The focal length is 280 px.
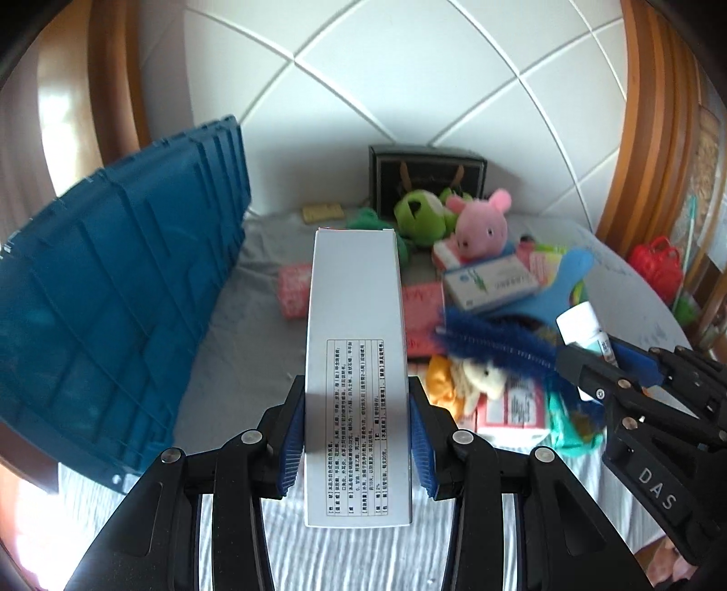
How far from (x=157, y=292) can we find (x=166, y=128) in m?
0.687

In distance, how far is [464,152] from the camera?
1.986 feet

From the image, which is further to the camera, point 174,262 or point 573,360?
point 174,262

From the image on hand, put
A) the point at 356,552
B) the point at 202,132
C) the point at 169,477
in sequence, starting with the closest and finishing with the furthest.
the point at 169,477, the point at 356,552, the point at 202,132

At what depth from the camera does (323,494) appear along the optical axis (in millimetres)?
90

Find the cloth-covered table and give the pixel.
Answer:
(364, 555)

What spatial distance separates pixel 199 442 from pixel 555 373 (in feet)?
1.397

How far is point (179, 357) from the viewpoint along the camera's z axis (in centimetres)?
26.1

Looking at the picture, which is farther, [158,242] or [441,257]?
[441,257]

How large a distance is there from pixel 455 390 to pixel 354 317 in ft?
0.638

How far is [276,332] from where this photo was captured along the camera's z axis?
422 millimetres

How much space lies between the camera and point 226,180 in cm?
38.4

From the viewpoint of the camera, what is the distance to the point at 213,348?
40.1 cm

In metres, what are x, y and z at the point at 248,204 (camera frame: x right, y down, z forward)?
(-0.216, -0.209, 0.499)

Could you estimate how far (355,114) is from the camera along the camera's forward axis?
0.583 m

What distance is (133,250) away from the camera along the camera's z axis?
184 millimetres

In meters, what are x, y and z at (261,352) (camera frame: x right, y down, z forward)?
(-0.142, 0.062, 0.394)

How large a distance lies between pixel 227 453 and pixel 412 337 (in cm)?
26.5
